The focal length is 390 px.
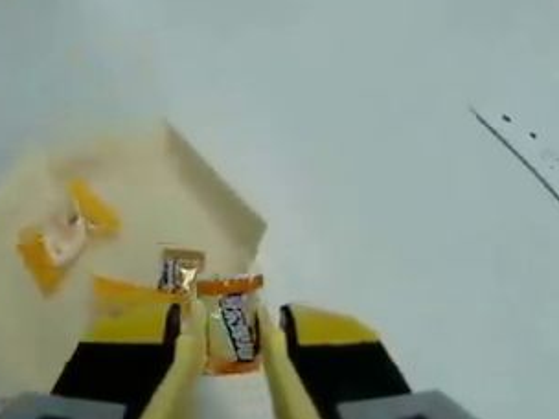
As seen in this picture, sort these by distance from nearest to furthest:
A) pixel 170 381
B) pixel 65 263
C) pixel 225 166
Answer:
pixel 170 381, pixel 65 263, pixel 225 166

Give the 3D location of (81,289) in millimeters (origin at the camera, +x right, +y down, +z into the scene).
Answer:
(-127, 58, 229)

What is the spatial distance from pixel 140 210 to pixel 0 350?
147mm

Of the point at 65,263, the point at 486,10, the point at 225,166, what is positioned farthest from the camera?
the point at 486,10

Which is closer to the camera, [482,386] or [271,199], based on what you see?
[482,386]

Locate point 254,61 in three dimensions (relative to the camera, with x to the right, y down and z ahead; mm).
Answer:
(-24, -149, 370)

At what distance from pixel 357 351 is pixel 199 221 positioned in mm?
194

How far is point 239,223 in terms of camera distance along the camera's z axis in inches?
9.70

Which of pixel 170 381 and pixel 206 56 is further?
pixel 206 56

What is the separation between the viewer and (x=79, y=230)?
0.780 feet

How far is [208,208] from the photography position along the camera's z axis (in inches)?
10.35

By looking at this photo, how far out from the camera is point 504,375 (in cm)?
21.2

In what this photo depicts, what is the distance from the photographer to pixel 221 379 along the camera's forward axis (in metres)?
0.212

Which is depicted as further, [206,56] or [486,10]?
[486,10]

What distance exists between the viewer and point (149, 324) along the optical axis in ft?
0.305

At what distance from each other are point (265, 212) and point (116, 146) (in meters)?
0.126

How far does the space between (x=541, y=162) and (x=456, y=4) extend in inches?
11.92

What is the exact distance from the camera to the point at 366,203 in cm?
28.4

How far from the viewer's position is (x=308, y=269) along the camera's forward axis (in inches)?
10.03

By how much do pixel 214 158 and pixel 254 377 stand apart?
0.553 ft

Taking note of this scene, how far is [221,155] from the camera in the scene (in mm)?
303

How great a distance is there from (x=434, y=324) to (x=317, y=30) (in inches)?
13.23

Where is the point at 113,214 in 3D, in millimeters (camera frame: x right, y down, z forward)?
(-115, 6, 254)
